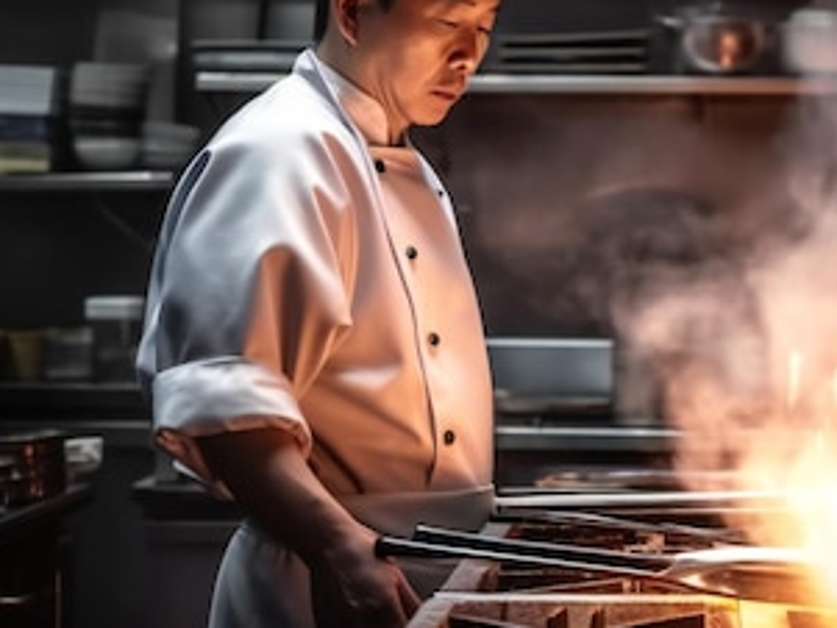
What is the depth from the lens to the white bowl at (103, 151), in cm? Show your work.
Edges: (74, 152), (141, 152)
Physical size across the line of sight ≈ 18.3 cm
Size in the image = 141 - 74 = 67 px
Focal length ≈ 1750 px
Depth = focal length * physical size / size in the image = 1750 * 18.3 / 67 = 478.0 cm
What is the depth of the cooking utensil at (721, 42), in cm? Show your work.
Edges: (653, 38), (774, 38)
Physical size across the line of sight ≈ 31.4 cm
Size in the image = 774 - 653 = 121 px
Depth = focal length * physical size / size in the image = 1750 * 31.4 / 121 = 454.1 cm
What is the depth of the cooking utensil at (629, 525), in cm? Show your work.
Edges: (495, 511), (733, 534)
Physical size across the line of sight ≈ 31.8 cm
Size in the image = sqrt((733 - 495)^2 + (534 - 511)^2) = 239 px
Depth = focal length * physical size / size in the image = 1750 * 31.8 / 239 = 232.8 cm
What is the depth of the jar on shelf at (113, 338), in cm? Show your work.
Edges: (113, 295), (113, 381)
Physical size across the line of sight ≈ 23.6 cm
Size in the image = 381 - 295 = 86 px
Depth = focal length * physical size / size in the image = 1750 * 23.6 / 86 = 480.2 cm
